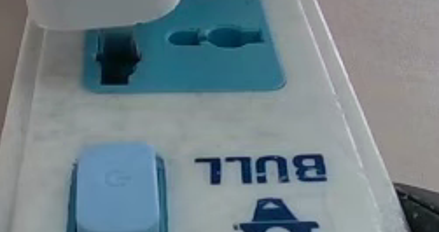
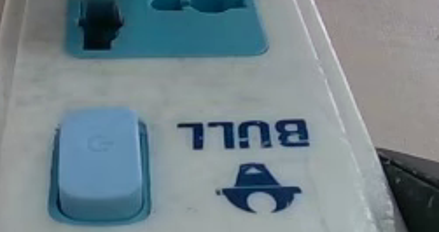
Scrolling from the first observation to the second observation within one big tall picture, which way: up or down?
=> down
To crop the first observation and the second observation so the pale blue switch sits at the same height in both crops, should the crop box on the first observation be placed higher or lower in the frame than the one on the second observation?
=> lower
